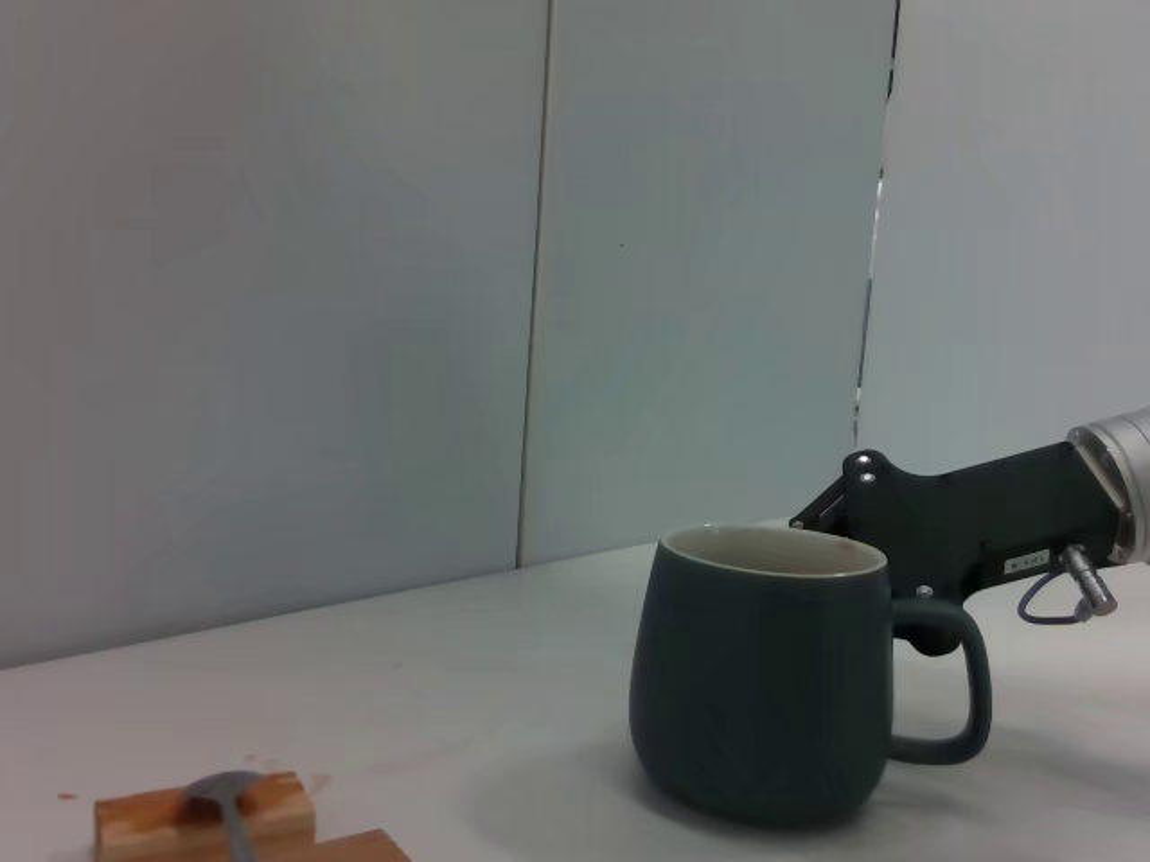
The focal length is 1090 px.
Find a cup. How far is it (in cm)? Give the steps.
Pixel: (760, 674)
Opposite edges: (634, 656), (990, 707)
Size in pixels = sqrt((990 - 634)**2 + (707 - 656)**2) = 360 px
Actual size ~ 11.8 cm
Distance from the camera = focal length * actual size / size in pixels = 1090 * 11.8 / 360 = 35.7 cm
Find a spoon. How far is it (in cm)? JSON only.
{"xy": [221, 789], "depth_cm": 31.7}
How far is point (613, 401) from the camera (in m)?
0.72
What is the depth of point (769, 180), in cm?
79.6
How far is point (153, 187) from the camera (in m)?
0.48
